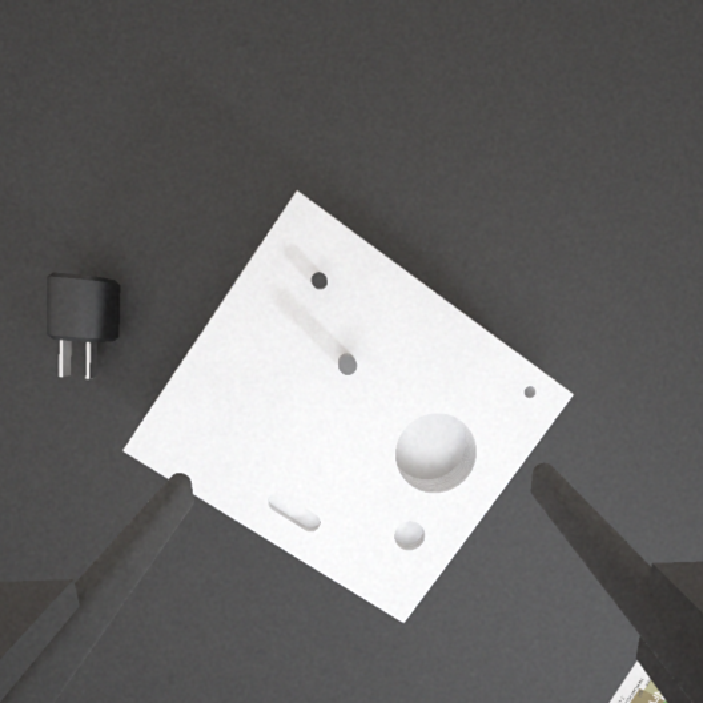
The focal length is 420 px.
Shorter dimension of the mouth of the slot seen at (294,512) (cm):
1.0 cm
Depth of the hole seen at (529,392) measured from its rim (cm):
0.6 cm
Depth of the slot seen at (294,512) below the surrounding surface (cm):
0.4 cm
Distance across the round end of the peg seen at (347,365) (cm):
0.8 cm
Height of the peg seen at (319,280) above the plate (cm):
0.8 cm
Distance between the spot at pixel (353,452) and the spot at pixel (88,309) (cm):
14.4 cm
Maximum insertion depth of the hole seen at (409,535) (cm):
0.6 cm
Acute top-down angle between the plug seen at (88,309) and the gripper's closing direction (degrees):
84°
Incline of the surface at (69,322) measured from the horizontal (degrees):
0°
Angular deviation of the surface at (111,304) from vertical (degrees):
0°
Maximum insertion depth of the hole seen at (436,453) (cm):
1.8 cm
